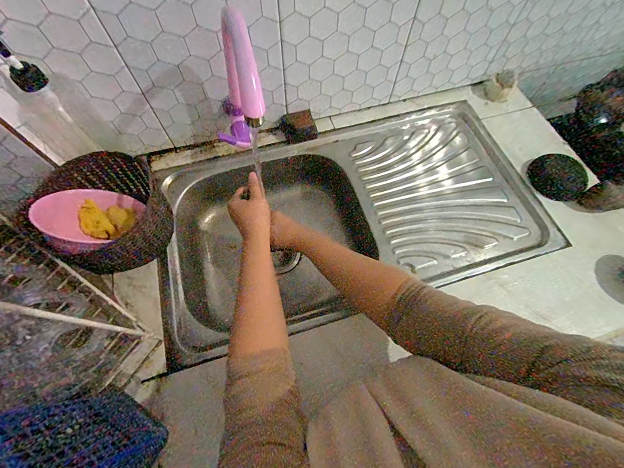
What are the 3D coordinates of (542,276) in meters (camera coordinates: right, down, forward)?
(0.427, 0.078, 0.532)

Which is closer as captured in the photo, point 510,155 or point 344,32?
point 344,32

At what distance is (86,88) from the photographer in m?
0.460

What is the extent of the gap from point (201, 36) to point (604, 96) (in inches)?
39.00

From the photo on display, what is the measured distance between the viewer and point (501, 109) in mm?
692

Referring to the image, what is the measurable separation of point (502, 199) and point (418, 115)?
0.269 metres

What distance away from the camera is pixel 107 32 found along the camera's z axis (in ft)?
1.340

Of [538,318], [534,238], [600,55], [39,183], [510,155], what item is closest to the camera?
[39,183]

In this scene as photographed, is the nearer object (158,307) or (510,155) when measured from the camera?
(158,307)

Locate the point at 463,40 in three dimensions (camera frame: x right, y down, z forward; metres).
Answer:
(0.314, -0.401, 0.595)

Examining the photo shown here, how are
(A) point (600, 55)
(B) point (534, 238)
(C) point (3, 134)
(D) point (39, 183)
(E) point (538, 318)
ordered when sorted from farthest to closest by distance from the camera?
(A) point (600, 55)
(B) point (534, 238)
(E) point (538, 318)
(D) point (39, 183)
(C) point (3, 134)

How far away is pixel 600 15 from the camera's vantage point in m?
0.665

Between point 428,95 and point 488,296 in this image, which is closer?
point 488,296

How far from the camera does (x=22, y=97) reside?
41.1 centimetres

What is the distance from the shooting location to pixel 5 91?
0.389 m

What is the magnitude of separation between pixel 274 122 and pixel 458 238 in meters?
0.451

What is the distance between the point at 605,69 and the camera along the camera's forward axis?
0.772 metres

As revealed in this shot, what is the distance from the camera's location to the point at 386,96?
2.166 feet

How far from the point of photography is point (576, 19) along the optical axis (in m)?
0.687

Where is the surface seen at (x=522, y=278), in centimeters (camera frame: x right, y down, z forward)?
(38.7, 8.1, 52.7)

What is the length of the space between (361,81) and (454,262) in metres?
0.412

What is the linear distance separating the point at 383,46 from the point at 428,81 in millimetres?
174

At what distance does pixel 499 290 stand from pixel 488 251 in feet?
0.264
